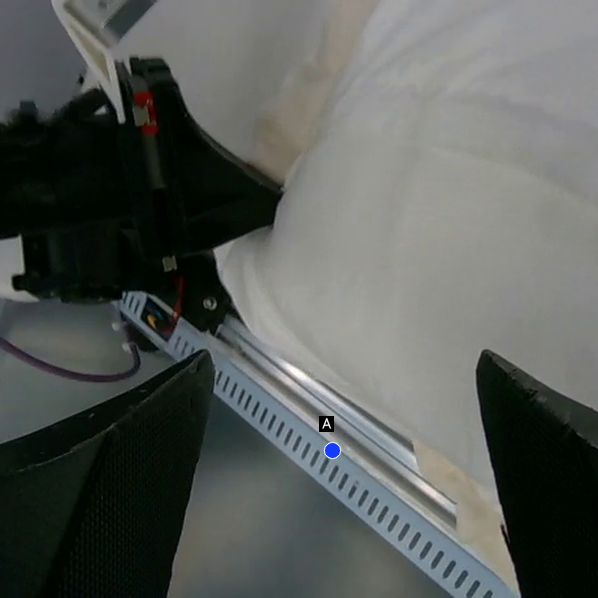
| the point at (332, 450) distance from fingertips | 13.0 inches |
